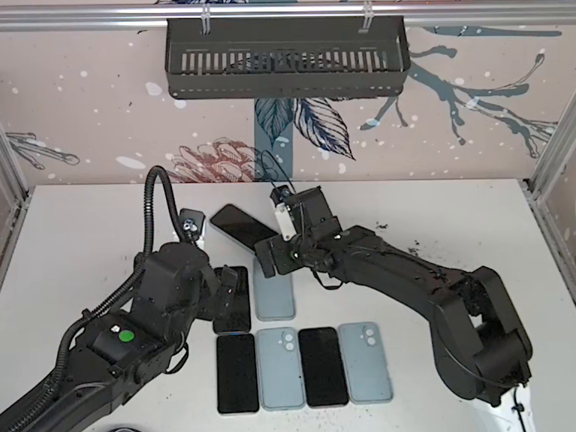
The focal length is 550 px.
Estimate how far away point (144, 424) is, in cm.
89.4
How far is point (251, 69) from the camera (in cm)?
109.2
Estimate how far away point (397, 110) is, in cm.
116.0
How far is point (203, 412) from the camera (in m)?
0.906
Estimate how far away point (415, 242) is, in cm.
114.9
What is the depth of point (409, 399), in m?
0.920
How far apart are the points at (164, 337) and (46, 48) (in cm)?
70.2
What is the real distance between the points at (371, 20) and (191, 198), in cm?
55.6
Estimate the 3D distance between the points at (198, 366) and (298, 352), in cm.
17.8
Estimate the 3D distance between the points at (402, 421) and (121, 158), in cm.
80.5
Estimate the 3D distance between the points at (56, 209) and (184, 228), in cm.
68.1
